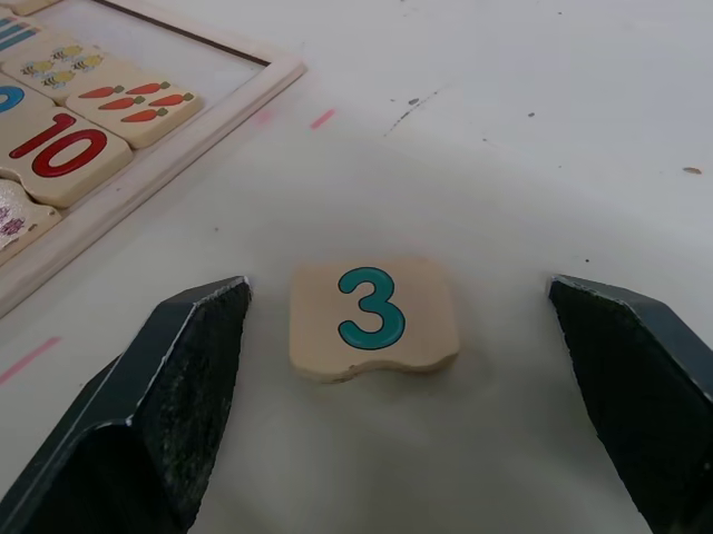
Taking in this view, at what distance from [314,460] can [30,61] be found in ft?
0.56

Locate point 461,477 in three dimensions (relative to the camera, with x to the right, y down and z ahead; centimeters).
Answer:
(2.1, 4.3, 8.2)

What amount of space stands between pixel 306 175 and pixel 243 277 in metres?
0.04

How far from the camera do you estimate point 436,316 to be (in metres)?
0.10

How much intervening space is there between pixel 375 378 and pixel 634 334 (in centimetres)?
5.0

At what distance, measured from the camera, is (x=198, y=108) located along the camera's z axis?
0.466 ft

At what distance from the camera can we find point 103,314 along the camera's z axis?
10.3cm

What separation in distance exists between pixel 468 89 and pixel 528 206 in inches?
2.23

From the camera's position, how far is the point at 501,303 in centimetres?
10.4

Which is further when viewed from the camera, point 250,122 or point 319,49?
point 319,49

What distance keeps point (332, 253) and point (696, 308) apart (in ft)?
0.30

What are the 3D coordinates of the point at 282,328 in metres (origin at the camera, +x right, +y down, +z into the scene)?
(-0.017, 0.017, 0.100)

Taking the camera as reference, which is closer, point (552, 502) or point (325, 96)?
point (552, 502)

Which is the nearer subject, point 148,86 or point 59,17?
point 148,86

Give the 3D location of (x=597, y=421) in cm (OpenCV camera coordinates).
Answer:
(4.7, 3.2, 8.2)

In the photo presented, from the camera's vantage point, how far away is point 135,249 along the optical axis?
113mm

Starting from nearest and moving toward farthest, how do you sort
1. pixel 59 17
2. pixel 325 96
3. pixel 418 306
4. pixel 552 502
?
pixel 552 502 → pixel 418 306 → pixel 325 96 → pixel 59 17

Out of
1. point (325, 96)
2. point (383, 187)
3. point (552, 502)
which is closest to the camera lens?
point (552, 502)

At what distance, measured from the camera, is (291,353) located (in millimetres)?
95

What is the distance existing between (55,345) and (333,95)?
4.48 inches

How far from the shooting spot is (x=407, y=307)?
0.10m

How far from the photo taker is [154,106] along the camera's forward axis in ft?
0.45

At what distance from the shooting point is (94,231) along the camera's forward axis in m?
0.11
